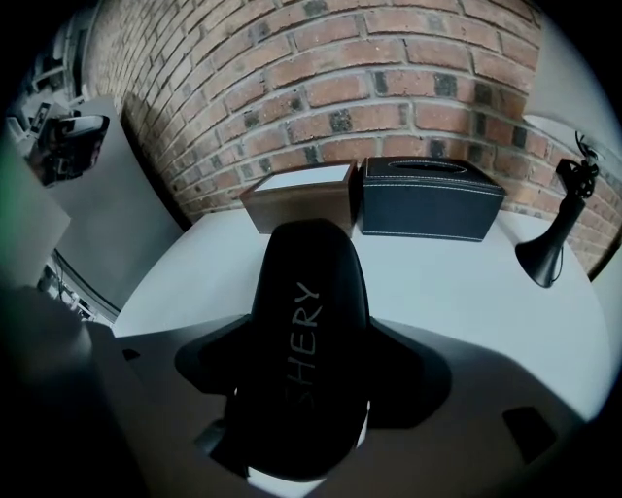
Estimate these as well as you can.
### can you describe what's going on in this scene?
a black gripper is reaching over a white table that stands against a brick wall. a brown box and a black box sit side by side near the wall, and there's a black stand with a wide base off to the right.

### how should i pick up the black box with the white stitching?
grip it gently by its sides so you don't squash it or scuff the covering.

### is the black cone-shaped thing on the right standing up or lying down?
standing upright

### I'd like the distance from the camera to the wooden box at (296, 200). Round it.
Judging by eye, the wooden box at (296, 200) is 9 in from the camera.

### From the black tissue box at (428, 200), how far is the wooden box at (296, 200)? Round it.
As the crow flies, the black tissue box at (428, 200) to the wooden box at (296, 200) is 7 in.

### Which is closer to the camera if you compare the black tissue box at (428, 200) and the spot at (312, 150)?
Of the black tissue box at (428, 200) and the spot at (312, 150), the shallower in depth is the black tissue box at (428, 200).

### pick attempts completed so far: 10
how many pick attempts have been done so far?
10 pick attempts

